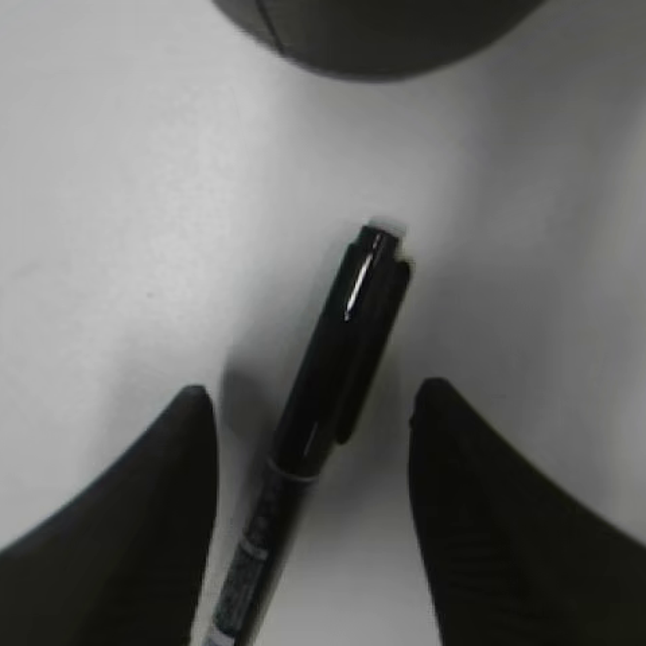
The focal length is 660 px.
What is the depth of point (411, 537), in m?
0.139
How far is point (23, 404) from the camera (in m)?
0.133
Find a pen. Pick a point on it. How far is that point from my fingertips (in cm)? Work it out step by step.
Where the fingertips would meet: pixel (315, 436), depth ~ 12.1 cm
Pen: pixel (316, 404), depth ~ 12.5 cm
Ahead = object depth - fingertip depth = 12.5 - 12.1 = 0.4 cm
Right of the fingertips ~ 0.0 cm
Down from the fingertips ~ -0.5 cm
Straight-line distance = sqrt(ahead**2 + right**2 + down**2) = sqrt(0.4**2 + 0.0**2 + (-0.5)**2) = 0.6 cm
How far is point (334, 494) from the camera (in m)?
0.137
